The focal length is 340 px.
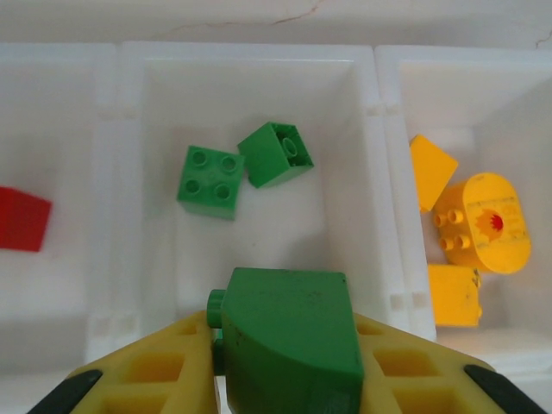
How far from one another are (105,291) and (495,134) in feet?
0.830

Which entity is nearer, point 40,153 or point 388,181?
point 388,181

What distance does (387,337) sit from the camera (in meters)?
0.075

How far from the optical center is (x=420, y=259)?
152 mm

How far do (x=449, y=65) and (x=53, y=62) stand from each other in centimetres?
19.1

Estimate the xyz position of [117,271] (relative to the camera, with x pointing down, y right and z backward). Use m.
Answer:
(0.026, -0.064, -0.136)

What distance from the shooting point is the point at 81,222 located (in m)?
0.210

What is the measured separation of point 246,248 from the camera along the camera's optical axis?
0.716 ft

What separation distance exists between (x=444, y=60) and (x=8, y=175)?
26.2 cm

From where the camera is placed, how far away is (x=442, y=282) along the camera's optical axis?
18.4 centimetres

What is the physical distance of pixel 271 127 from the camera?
20.2cm

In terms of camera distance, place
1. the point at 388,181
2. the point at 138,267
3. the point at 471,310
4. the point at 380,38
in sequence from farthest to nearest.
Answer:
1. the point at 380,38
2. the point at 471,310
3. the point at 388,181
4. the point at 138,267

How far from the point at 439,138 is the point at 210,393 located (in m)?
0.233

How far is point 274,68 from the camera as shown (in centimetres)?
16.8

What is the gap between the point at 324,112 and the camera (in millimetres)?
212

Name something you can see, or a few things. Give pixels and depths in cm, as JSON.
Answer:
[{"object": "red brick", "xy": [21, 220], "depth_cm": 18.4}, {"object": "white tray", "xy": [366, 129], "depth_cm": 16.3}, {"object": "green wedge brick", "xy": [289, 332], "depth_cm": 6.8}]

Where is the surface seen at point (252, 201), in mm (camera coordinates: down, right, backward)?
(-3, -16, -224)
